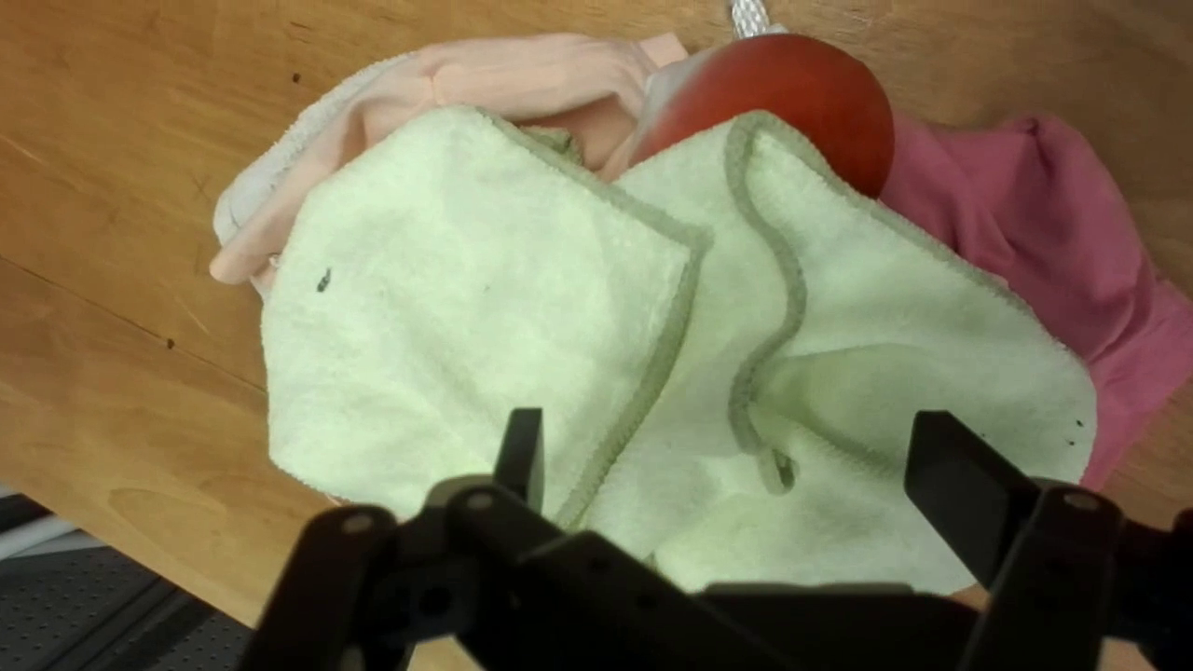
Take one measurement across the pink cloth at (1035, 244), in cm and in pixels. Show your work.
Physical span: about 13.1 cm
Edge pixels: (956, 132), (1154, 410)
Apparent span = sqrt((1154 - 956)^2 + (410 - 132)^2) = 341 px
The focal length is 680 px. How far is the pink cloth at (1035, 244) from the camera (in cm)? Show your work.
Distance = focal length * physical span / apparent span = 680 * 13.1 / 341 = 26.1 cm
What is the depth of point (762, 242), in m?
0.167
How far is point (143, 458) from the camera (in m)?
0.418
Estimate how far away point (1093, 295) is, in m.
0.251
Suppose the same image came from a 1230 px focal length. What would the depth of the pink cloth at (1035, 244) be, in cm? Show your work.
Distance = focal length * physical span / apparent span = 1230 * 13.1 / 341 = 47.3 cm
